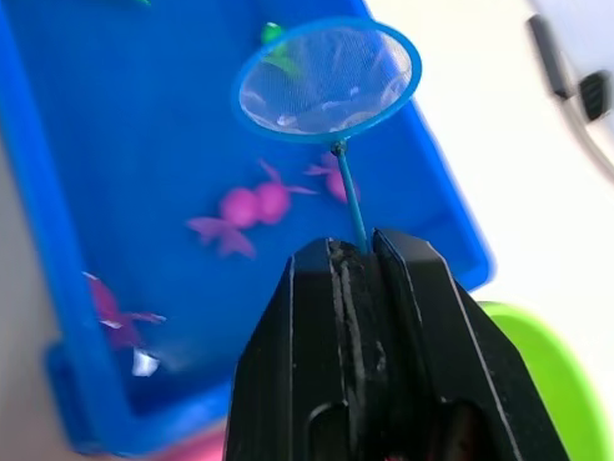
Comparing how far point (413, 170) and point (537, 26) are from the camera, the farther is point (537, 26).
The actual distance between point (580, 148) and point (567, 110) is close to 4.5 cm.
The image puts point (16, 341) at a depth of 19.4 cm.
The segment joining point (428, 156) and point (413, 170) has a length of 1.0 cm.
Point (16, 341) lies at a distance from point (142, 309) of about 4.9 cm.
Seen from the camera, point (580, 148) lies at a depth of 49.5 cm.
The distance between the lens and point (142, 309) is 21.6 cm.
